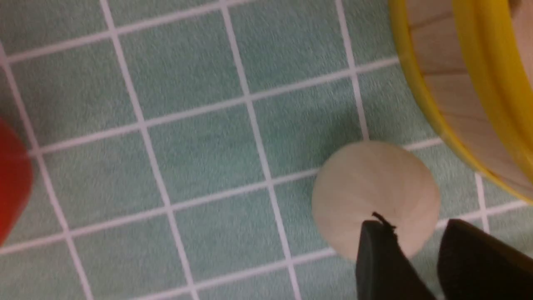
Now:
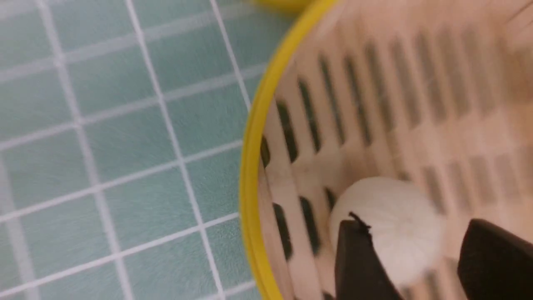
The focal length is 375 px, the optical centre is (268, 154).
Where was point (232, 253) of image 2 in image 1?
[369, 25]
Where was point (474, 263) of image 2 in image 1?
on the gripper
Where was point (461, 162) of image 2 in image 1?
out of view
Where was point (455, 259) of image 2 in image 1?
on the gripper
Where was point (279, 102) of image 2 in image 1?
out of view
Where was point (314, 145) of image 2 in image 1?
out of view
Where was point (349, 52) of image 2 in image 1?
out of view
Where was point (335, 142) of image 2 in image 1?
out of view
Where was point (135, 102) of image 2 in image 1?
out of view
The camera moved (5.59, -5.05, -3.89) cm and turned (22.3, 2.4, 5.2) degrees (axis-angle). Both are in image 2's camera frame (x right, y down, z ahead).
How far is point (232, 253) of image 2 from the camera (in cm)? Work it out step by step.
Same point in image 1: (369, 25)
Lens distortion: small
Corrected for the turn = (369, 25) rotated by (-22.3, -2.4, -5.2) degrees = (342, 169)
Disparity in x = 342 − 232 = 110 px
Pixels from centre = 342 − 268 = 74 px
Depth = (focal length × move right − pixels from centre × move ahead) ÷ disparity = (375 × 5.59 − 74 × (-3.89)) ÷ 110 = (2096.25 − (-287.86)) ÷ 110 = 2384.11 ÷ 110 = 21.7 cm
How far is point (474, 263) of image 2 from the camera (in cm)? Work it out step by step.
Same point in image 1: it moves with the camera, so can't triangulate
Estimated depth ≈ 10.6 cm
